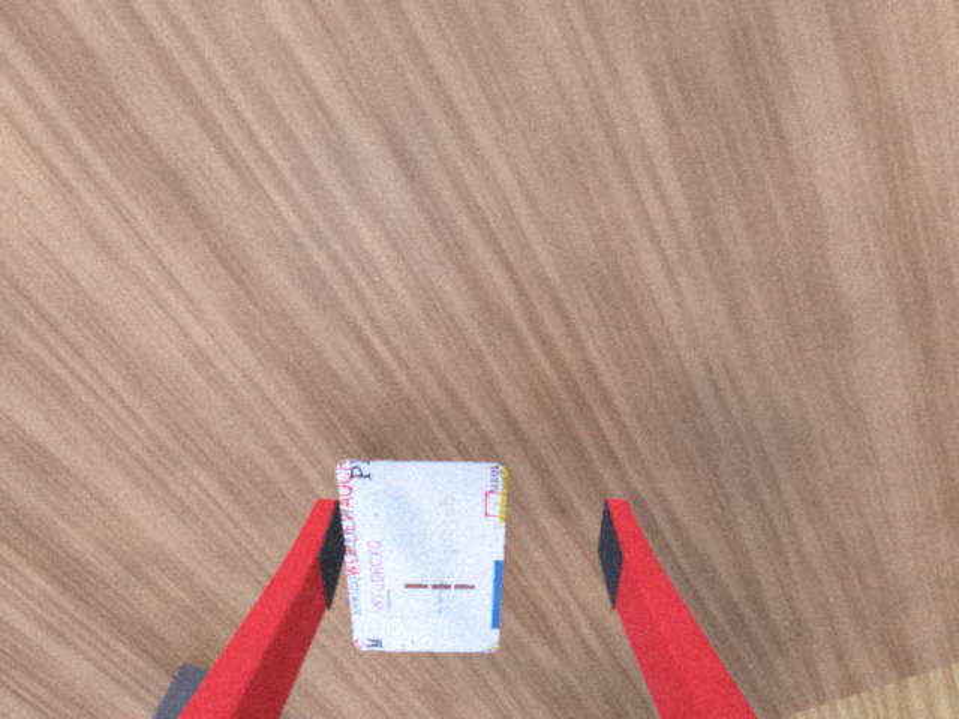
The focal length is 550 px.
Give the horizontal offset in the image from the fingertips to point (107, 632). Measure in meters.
left: 0.14 m
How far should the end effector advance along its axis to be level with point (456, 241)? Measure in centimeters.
about 3 cm
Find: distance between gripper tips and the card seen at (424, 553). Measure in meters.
about 0.05 m
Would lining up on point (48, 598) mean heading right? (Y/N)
N
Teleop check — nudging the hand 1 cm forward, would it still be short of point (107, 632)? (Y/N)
Y
